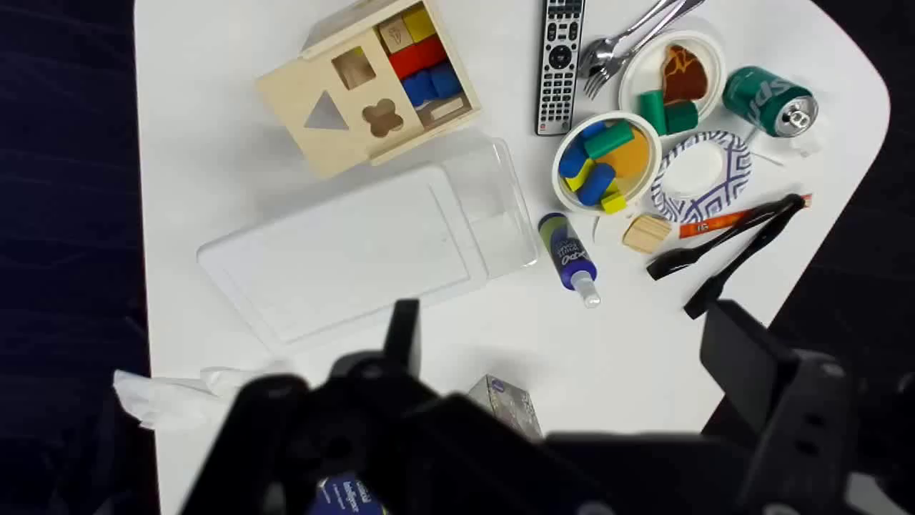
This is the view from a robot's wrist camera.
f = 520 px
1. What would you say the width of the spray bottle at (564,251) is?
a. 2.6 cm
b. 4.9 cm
b
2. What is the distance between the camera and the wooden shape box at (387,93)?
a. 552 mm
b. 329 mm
a
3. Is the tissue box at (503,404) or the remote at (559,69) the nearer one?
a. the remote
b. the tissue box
a
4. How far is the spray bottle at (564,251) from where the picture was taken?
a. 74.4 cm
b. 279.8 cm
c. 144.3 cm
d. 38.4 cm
a
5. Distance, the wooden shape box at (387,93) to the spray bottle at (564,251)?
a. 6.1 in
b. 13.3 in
b
